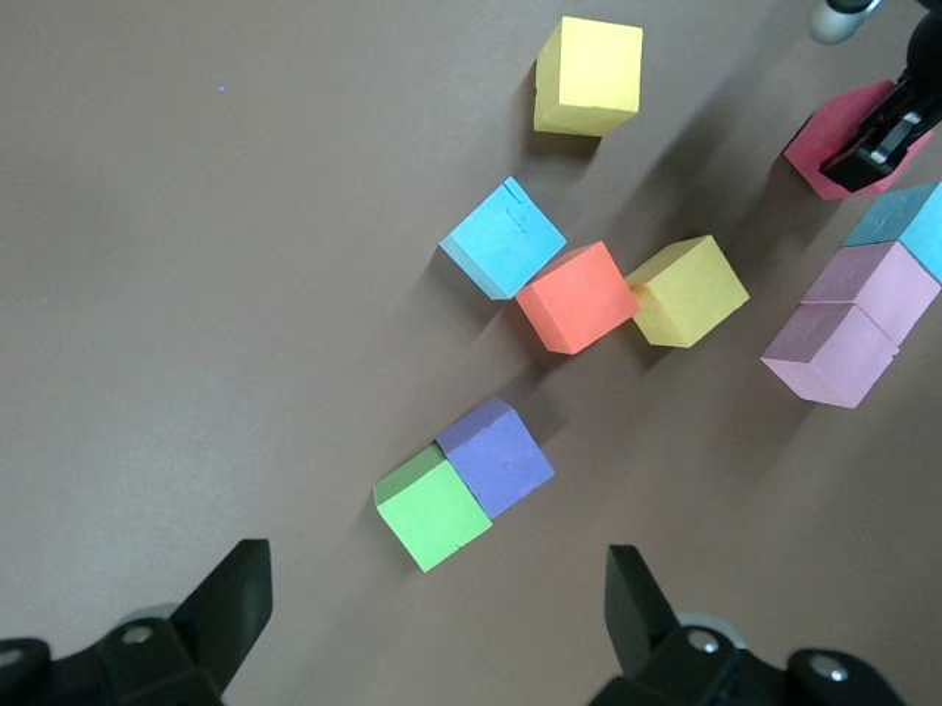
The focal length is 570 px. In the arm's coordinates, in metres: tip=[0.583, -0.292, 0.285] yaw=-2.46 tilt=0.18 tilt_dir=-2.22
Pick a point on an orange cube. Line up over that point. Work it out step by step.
Orange cube: pixel (577, 300)
Going straight down, the gripper lands at: (399, 422)
Error right in the picture ≈ 0.126 m
Error up in the picture ≈ 0.091 m
Picture right, in the arm's axes = (cos(yaw), sin(yaw)) = (cos(-2.46), sin(-2.46)) = (-0.777, -0.630)
Picture up, in the arm's axes = (-sin(yaw), cos(yaw)) = (0.630, -0.777)
Move = error right × picture right + error up × picture up = 0.126 × (-0.777, -0.630) + 0.091 × (0.630, -0.777) = (-0.041, -0.150) m
New position = tip + move = (0.583, -0.292) + (-0.041, -0.150) = (0.542, -0.442) m
Distance to move = √((-0.041)² + (-0.150)²) = 0.156 m
Lined up already (within 0.02 m)? 0.156 ≥ 0.02, so no
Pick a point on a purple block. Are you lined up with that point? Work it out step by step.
Purple block: pixel (489, 444)
Going straight down, the gripper lands at: (399, 422)
Error right in the picture ≈ 0.060 m
Error up in the picture ≈ -0.010 m
Picture right, in the arm's axes = (cos(yaw), sin(yaw)) = (cos(-2.46), sin(-2.46)) = (-0.777, -0.630)
Picture up, in the arm's axes = (-sin(yaw), cos(yaw)) = (0.630, -0.777)
Move = error right × picture right + error up × picture up = 0.060 × (-0.777, -0.630) + (-0.010) × (0.630, -0.777) = (-0.053, -0.030) m
New position = tip + move = (0.583, -0.292) + (-0.053, -0.030) = (0.530, -0.322) m
Distance to move = √((-0.053)² + (-0.030)²) = 0.061 m
Lined up (within 0.02 m)? 0.061 ≥ 0.02, so no
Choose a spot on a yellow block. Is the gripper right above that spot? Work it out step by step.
Yellow block: pixel (590, 59)
Going straight down, the gripper lands at: (399, 422)
Error right in the picture ≈ 0.135 m
Error up in the picture ≈ 0.258 m
Picture right, in the arm's axes = (cos(yaw), sin(yaw)) = (cos(-2.46), sin(-2.46)) = (-0.777, -0.630)
Picture up, in the arm's axes = (-sin(yaw), cos(yaw)) = (0.630, -0.777)
Move = error right × picture right + error up × picture up = 0.135 × (-0.777, -0.630) + 0.258 × (0.630, -0.777) = (0.058, -0.286) m
New position = tip + move = (0.583, -0.292) + (0.058, -0.286) = (0.641, -0.578) m
Distance to move = √(0.058² + (-0.286)²) = 0.292 m
Lined up (within 0.02 m)? 0.292 ≥ 0.02, so no
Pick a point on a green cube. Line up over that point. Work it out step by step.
Green cube: pixel (423, 499)
Going straight down, the gripper lands at: (399, 422)
Error right in the picture ≈ 0.013 m
Error up in the picture ≈ -0.046 m
Picture right, in the arm's axes = (cos(yaw), sin(yaw)) = (cos(-2.46), sin(-2.46)) = (-0.777, -0.630)
Picture up, in the arm's axes = (-sin(yaw), cos(yaw)) = (0.630, -0.777)
Move = error right × picture right + error up × picture up = 0.013 × (-0.777, -0.630) + (-0.046) × (0.630, -0.777) = (-0.039, 0.028) m
New position = tip + move = (0.583, -0.292) + (-0.039, 0.028) = (0.544, -0.264) m
Distance to move = √((-0.039)² + 0.028²) = 0.048 m
Lined up already (within 0.02 m)? 0.048 ≥ 0.02, so no
